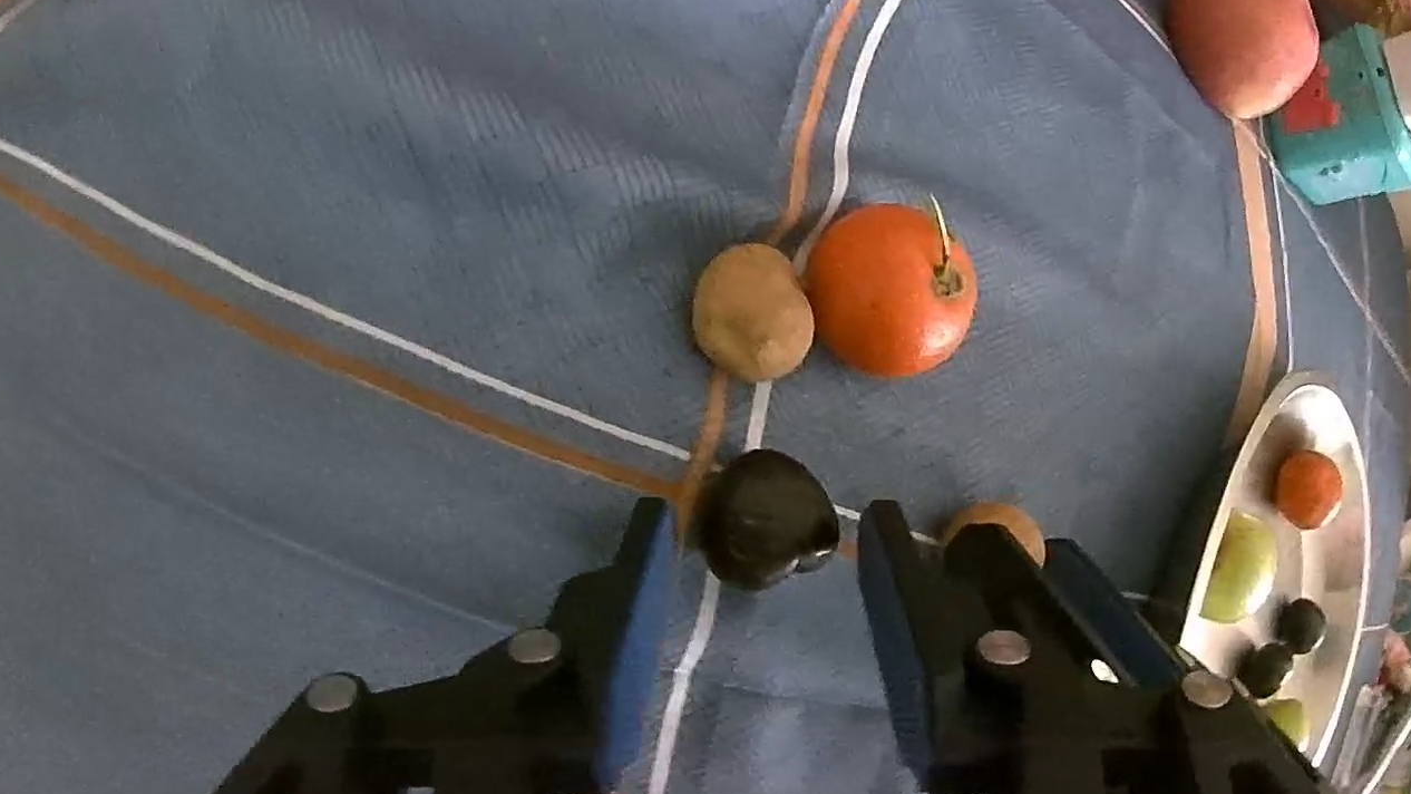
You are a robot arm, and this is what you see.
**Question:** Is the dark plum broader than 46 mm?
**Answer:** no

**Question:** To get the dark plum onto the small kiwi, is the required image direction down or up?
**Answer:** up

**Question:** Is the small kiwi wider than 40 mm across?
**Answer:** no

